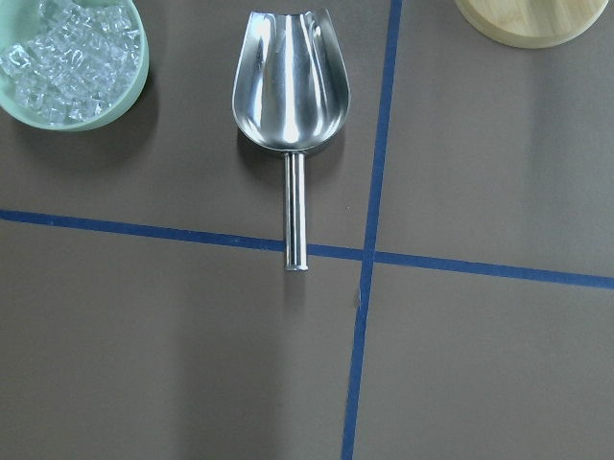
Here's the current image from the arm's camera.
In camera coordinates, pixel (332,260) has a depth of 39.5 centimetres.
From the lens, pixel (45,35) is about 37.9 centimetres away.
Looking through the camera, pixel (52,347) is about 39.5 centimetres away.
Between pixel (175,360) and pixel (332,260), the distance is 16.5 centimetres.
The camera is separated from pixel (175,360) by 39.1 centimetres.
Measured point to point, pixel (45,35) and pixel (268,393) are 36.4 centimetres apart.
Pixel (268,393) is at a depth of 38.8 centimetres.
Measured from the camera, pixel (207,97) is 40.7 centimetres away.
